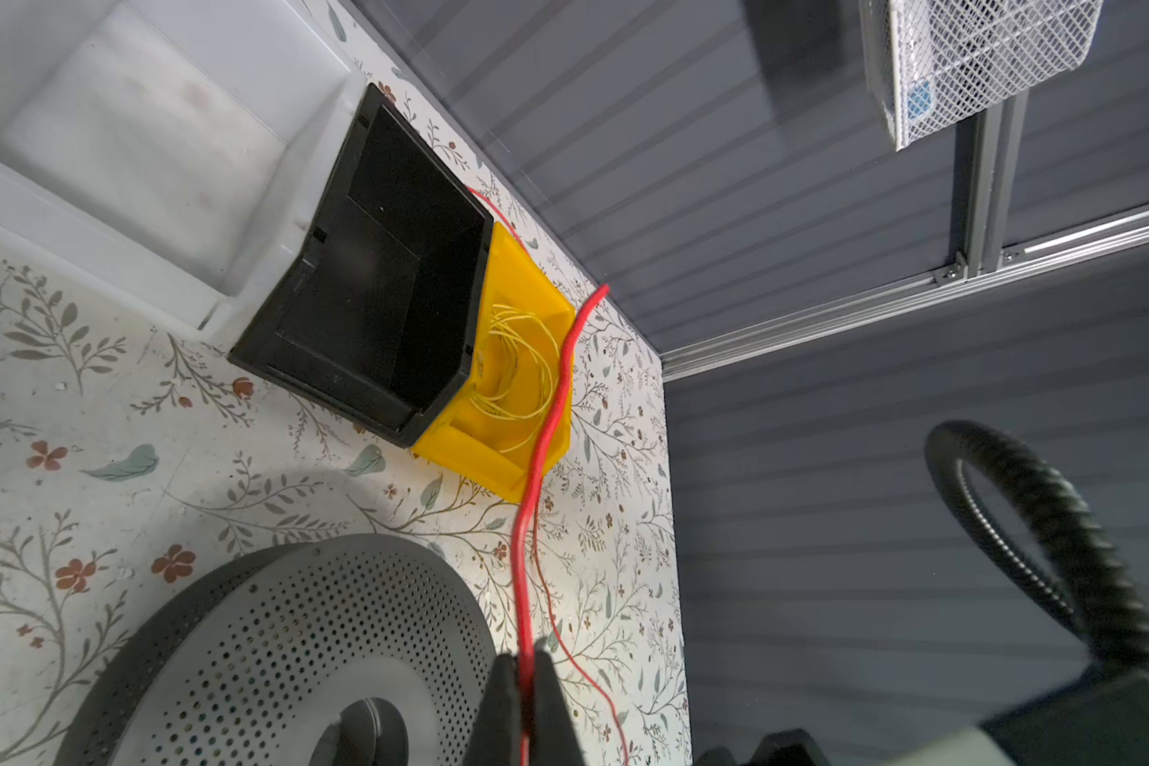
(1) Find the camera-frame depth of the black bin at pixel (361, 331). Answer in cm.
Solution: 34.0
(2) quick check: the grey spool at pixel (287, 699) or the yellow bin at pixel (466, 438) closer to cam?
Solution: grey spool
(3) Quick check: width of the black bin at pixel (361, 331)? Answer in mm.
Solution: 118
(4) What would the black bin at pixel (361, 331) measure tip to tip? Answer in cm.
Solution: 18.3
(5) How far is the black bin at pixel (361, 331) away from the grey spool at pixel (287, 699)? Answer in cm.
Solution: 22.3
